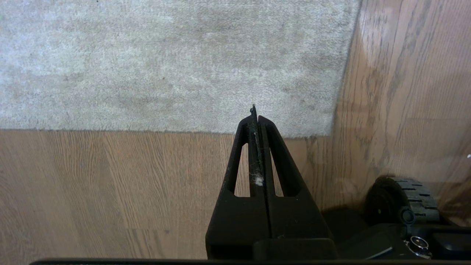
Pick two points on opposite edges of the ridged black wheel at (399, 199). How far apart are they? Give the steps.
Physical span ≈ 13.4 cm
Edge pixels: (366, 201), (433, 198)
Span in the image = √((433 - 366)² + (201 - 198)²) = 67 px
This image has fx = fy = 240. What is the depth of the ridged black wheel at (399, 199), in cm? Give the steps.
Depth = focal length · physical span / span in the image = 240 · 13.4 / 67 = 48.0 cm
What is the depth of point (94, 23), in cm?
41.1
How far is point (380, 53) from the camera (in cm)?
42.8
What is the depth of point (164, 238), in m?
0.64
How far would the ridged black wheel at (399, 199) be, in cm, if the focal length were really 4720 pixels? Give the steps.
Depth = focal length · physical span / span in the image = 4720 · 13.4 / 67 = 944.0 cm
